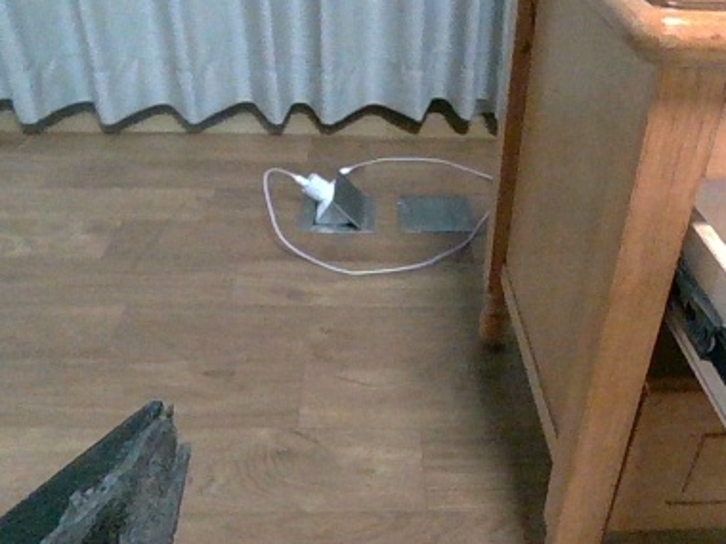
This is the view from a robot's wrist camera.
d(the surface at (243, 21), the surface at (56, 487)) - 144.7 cm
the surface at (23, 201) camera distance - 128.9 cm
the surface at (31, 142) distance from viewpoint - 148.9 cm
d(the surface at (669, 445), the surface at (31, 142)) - 133.5 cm
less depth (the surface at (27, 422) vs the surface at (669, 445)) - The surface at (669, 445)
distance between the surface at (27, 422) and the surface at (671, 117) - 75.3 cm
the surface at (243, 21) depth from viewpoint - 143.1 cm
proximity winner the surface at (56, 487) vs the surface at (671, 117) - The surface at (56, 487)
